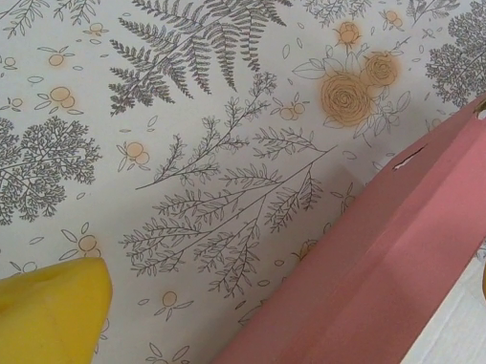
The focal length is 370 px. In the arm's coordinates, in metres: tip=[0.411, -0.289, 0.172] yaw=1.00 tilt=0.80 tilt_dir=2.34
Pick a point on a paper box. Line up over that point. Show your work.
Paper box: at (359, 299)
Going straight down, the gripper lands at: (238, 263)
Gap right in the image: about 0.025 m
Gap up in the image: about -0.009 m
Image right, in the arm's axes = (cos(yaw), sin(yaw)) = (cos(1.00), sin(1.00)) = (0.540, 0.841)
Image up, in the arm's axes = (-sin(yaw), cos(yaw)) = (-0.841, 0.540)
Move = gap right * image right + gap up * image up = 0.025 * (0.540, 0.841) + (-0.009) * (-0.841, 0.540) = (0.021, 0.016) m
Target = tip + move = (0.411, -0.289) + (0.021, 0.016) = (0.432, -0.273) m
Length of the move = sqrt(0.021^2 + 0.016^2) = 0.026 m
Already lined up (within 0.02 m)? 0.026 >= 0.02, so no
